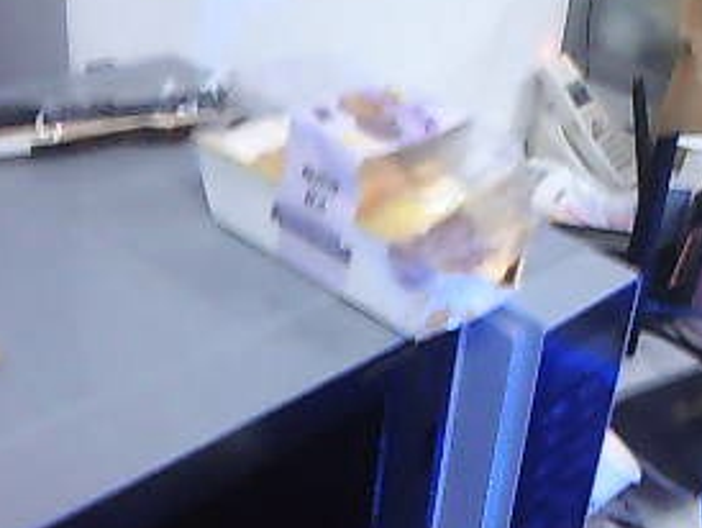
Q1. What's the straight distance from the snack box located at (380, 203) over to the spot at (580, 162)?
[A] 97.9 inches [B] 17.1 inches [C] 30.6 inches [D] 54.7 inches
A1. [C]

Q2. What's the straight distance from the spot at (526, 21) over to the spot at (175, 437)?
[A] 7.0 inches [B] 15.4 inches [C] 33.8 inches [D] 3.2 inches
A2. [C]

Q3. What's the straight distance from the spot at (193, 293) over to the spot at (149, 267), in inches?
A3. 1.0 inches

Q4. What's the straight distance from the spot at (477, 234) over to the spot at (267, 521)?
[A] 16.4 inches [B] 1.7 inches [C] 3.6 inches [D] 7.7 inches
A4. [D]

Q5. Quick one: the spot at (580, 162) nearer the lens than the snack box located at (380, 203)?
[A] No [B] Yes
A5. [A]

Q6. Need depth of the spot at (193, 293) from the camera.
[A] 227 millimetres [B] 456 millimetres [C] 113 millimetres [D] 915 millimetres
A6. [B]

